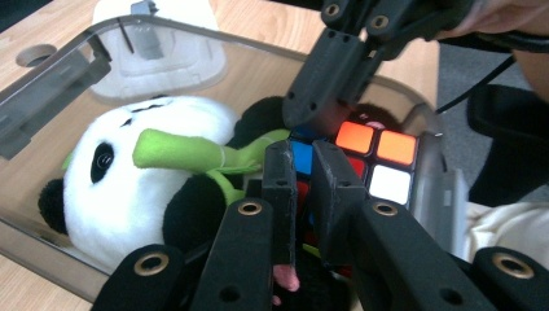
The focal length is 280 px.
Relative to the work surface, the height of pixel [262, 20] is 0 mm.
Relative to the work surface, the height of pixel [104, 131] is 102 mm.
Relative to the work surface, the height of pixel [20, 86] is 125 mm.
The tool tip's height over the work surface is 146 mm.
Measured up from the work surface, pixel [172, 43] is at 117 mm.
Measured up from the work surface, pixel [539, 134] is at 0 mm.
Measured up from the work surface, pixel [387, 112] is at 120 mm.
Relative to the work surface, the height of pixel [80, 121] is 89 mm.
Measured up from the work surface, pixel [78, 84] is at 109 mm.
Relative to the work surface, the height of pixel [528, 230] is 19 mm.
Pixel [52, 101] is 110 mm above the work surface.
